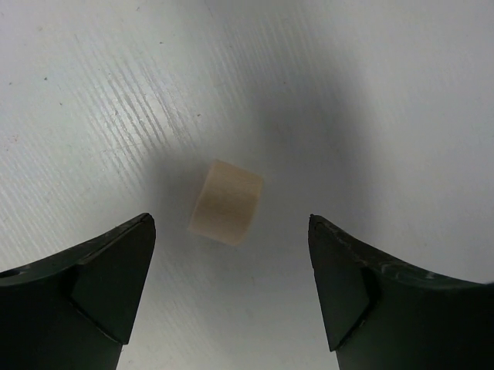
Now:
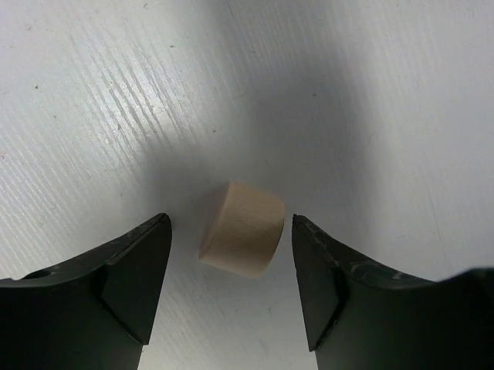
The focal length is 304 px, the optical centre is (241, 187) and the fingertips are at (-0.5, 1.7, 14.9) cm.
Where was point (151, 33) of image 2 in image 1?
[143, 32]
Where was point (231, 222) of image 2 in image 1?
[213, 191]
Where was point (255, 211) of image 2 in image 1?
[235, 183]
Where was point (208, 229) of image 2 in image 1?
[195, 201]
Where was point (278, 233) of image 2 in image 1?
[255, 201]
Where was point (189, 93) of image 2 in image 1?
[176, 82]
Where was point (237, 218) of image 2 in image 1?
[219, 188]
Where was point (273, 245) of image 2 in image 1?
[251, 212]
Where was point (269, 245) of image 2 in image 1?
[248, 212]
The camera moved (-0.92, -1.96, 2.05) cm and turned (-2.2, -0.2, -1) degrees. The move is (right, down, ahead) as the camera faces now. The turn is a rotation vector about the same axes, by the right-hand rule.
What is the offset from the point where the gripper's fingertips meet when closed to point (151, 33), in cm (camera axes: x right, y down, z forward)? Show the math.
Same point in image 1: (143, 32)
Lens distortion: small
Corrected for the turn = (143, 32) rotated by (2.2, 0.2, 1) degrees = (145, 15)
Parallax in y = 15 - 33 = -18 px
Pixels from centre = 15 - 187 = -172 px
Depth = (focal length * move down - pixels from centre * move ahead) / parallax = (304 * (-1.96) - (-172) * 2.05) / (-18) = (-595.84 - (-352.6)) / (-18) = -243.24 / (-18) = 13.5 cm
Right of the camera = (x - centre x) * depth / focal length = (151 - 241) * 13.5 / 304 = -4.0 cm
Down from the camera = (y - centre y) * depth / focal length = (33 - 187) * 13.5 / 304 = -6.8 cm
From the fingertips = (right, down, depth) - fingertips = (-4.0, -6.8, 13.5) - (-0.5, 1.7, 14.9) = (-3.5, -8.5, -1.4) cm
Between the fingers? no
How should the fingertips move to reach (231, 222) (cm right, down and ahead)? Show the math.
Same point in image 1: (213, 191)
Lens distortion: small
Corrected for the turn = (213, 191) rotated by (2.2, 0.2, 1) degrees = (214, 179)
Parallax in y = 179 - 222 = -43 px
Pixels from centre = 179 - 187 = -8 px
Depth = (focal length * move down - pixels from centre * move ahead) / parallax = (304 * (-1.96) - (-8) * 2.05) / (-43) = (-595.84 - (-16.4)) / (-43) = -579.44 / (-43) = 13.5 cm
Right of the camera = (x - centre x) * depth / focal length = (231 - 241) * 13.5 / 304 = -0.4 cm
Down from the camera = (y - centre y) * depth / focal length = (222 - 187) * 13.5 / 304 = 1.6 cm
From the fingertips = (right, down, depth) - fingertips = (-0.4, 1.6, 13.5) - (-0.5, 1.7, 14.9) = (0.1, -0.1, -1.4) cm
Between the fingers? maybe
